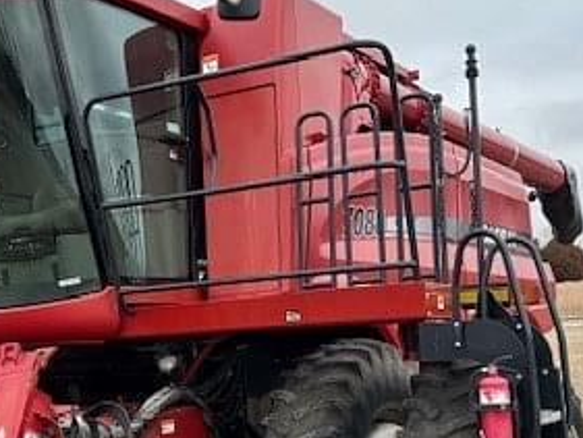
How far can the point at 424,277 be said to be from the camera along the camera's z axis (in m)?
5.18

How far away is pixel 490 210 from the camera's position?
7800 millimetres

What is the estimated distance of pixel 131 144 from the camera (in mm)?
5318

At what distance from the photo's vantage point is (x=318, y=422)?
4.65m

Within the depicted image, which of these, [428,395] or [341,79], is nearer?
[428,395]

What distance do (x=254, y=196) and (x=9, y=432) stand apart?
1.96 m

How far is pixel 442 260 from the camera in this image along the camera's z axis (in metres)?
5.15

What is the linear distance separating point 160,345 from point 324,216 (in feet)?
3.51

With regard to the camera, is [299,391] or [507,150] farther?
[507,150]

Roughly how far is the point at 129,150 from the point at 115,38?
507 mm

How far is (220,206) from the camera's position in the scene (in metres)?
5.71

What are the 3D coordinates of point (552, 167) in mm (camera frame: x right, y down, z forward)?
(2286, -444, 10469)

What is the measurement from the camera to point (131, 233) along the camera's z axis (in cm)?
518

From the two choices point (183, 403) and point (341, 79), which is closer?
point (183, 403)

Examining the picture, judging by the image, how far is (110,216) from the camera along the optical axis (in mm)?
5020

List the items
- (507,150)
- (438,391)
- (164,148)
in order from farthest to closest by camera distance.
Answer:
(507,150) → (164,148) → (438,391)

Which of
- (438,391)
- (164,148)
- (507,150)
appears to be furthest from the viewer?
(507,150)

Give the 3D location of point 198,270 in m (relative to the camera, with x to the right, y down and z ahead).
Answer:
(-0.45, 0.25, 5.56)

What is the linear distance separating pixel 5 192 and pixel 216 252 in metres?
1.12

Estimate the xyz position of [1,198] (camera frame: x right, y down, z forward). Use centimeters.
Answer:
(-128, -9, 505)

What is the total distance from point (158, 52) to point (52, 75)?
2.66 feet

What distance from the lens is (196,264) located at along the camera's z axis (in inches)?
219

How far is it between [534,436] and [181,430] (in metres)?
1.50
